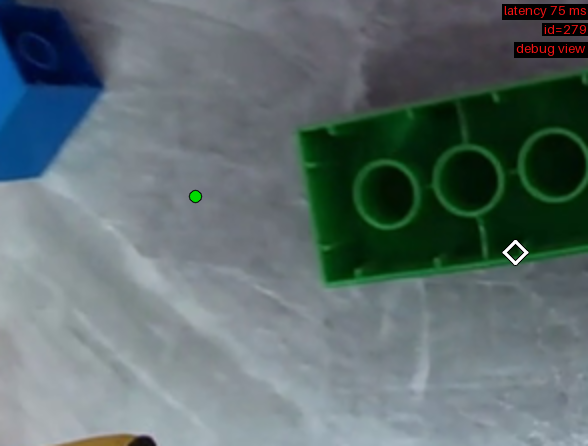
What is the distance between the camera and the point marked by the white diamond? approximately 122 millimeters
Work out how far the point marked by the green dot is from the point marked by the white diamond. approximately 86 millimeters
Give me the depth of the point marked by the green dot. approximately 180 millimeters
